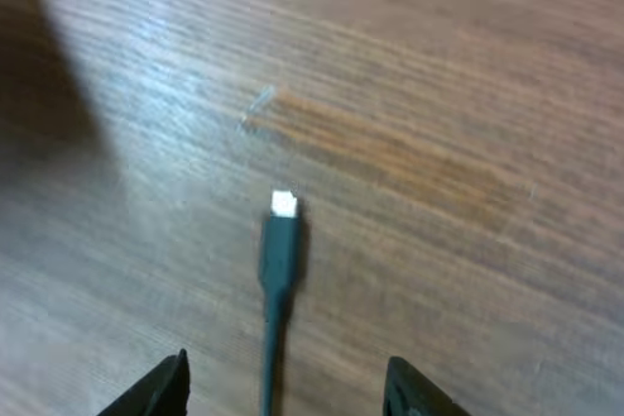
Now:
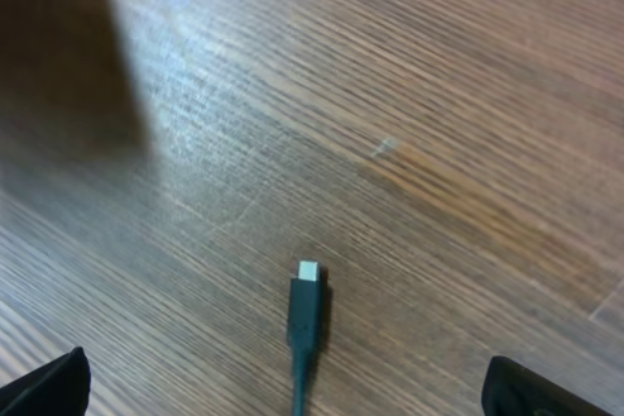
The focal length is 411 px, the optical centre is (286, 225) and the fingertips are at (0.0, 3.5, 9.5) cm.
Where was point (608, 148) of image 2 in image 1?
[494, 59]
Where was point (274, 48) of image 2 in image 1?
[143, 16]
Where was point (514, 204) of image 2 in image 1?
[407, 133]
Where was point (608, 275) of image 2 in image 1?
[514, 191]
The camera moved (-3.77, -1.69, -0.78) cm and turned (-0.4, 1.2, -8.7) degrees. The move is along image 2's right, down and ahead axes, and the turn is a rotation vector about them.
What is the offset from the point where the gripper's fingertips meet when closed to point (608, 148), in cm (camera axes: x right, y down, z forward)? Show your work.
Match in image 1: (494, 59)
Lens distortion: small
Corrected for the turn = (494, 59) rotated by (0.4, -1.2, 8.7) degrees = (506, 90)
Shift in x = 506 − 608 = -102 px
Pixels from centre = 506 − 286 = 220 px
Depth = (focal length × move right − pixels from centre × move ahead) / shift = (411 × (-3.77) − 220 × (-0.78)) / (-102) = (-1549.47 − (-171.6)) / (-102) = -1377.87 / (-102) = 13.5 cm
Right of the camera = (x − centre x) × depth / focal length = (608 − 286) × 13.5 / 411 = 10.6 cm
Down from the camera = (y − centre y) × depth / focal length = (148 − 225) × 13.5 / 411 = -2.5 cm
From the fingertips = (right, down, depth) − fingertips = (10.6, -2.5, 13.5) − (0.0, 3.5, 9.5) = (10.6, -6.0, 4.0) cm
Between the fingers? no
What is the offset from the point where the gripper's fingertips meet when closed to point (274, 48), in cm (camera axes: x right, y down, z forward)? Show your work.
Match in image 1: (143, 16)
Lens distortion: small
Corrected for the turn = (143, 16) rotated by (0.4, -1.2, 8.7) degrees = (167, -9)
Shift in x = 167 − 274 = -107 px
Pixels from centre = 167 − 286 = -119 px
Depth = (focal length × move right − pixels from centre × move ahead) / shift = (411 × (-3.77) − (-119) × (-0.78)) / (-107) = (-1549.47 − 92.82) / (-107) = -1642.29 / (-107) = 15.3 cm
Right of the camera = (x − centre x) × depth / focal length = (274 − 286) × 15.3 / 411 = -0.4 cm
Down from the camera = (y − centre y) × depth / focal length = (48 − 225) × 15.3 / 411 = -6.6 cm
From the fingertips = (right, down, depth) − fingertips = (-0.4, -6.6, 15.3) − (0.0, 3.5, 9.5) = (-0.4, -10.1, 5.8) cm
Between the fingers? no
